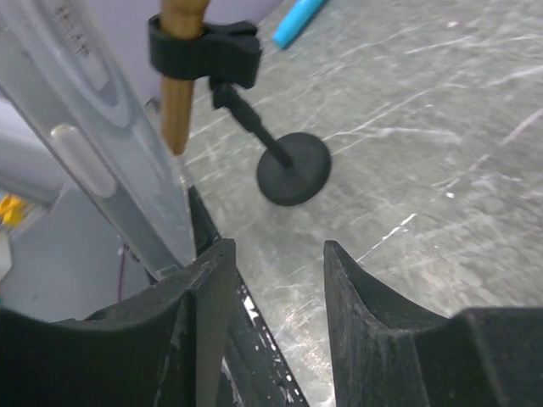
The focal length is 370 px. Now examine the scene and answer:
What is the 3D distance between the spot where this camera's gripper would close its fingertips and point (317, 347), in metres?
0.283

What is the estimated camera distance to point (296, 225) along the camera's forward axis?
1.551 feet

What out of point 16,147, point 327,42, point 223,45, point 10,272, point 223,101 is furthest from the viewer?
point 10,272

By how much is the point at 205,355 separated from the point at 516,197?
0.371 meters

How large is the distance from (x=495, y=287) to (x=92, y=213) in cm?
65.6

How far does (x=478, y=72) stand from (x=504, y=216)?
0.193 metres

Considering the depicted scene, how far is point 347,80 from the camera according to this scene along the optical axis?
534mm

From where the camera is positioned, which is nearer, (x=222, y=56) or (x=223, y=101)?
(x=222, y=56)

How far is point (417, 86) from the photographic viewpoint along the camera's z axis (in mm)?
470

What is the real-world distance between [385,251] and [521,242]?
13.1 cm

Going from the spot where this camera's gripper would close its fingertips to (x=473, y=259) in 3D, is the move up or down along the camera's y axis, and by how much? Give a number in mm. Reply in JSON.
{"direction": "down", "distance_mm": 38}

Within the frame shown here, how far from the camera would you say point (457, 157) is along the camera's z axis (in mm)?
404

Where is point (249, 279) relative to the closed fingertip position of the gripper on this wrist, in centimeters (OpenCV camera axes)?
(-3.0, 7.9, 32.3)

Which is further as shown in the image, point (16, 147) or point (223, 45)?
point (16, 147)

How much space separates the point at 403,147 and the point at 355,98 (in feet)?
0.378

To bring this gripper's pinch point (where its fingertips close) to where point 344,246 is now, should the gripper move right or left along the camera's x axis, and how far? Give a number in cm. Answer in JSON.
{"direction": "right", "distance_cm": 8.3}

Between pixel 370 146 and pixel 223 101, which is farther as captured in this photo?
pixel 370 146

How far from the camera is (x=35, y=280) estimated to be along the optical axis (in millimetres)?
696

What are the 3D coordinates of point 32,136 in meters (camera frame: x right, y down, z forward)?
(-0.262, -0.073, 0.415)

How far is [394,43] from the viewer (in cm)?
52.0

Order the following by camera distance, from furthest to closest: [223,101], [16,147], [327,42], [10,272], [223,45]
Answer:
[10,272]
[327,42]
[16,147]
[223,101]
[223,45]

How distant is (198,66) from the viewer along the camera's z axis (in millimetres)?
331

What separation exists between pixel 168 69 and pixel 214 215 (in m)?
0.261

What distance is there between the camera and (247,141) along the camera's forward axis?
583 millimetres

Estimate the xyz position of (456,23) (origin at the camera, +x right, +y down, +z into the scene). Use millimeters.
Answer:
(252, -245, 481)

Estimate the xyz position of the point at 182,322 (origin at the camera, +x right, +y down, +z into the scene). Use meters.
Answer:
(-0.019, 0.026, 0.081)

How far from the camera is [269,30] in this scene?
681mm
